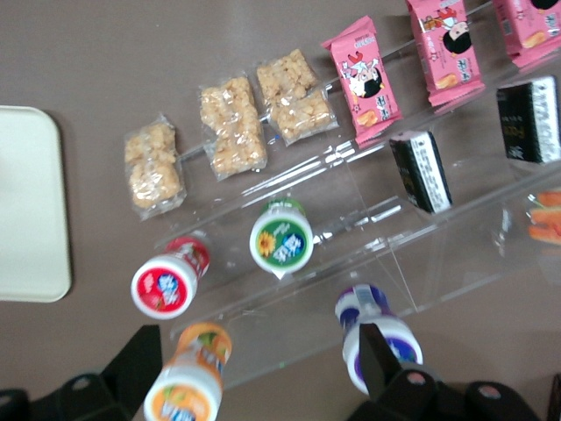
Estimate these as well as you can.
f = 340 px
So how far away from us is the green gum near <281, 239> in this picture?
287mm
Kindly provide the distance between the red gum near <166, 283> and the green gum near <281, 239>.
109mm
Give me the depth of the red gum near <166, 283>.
295mm
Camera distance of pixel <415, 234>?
456mm
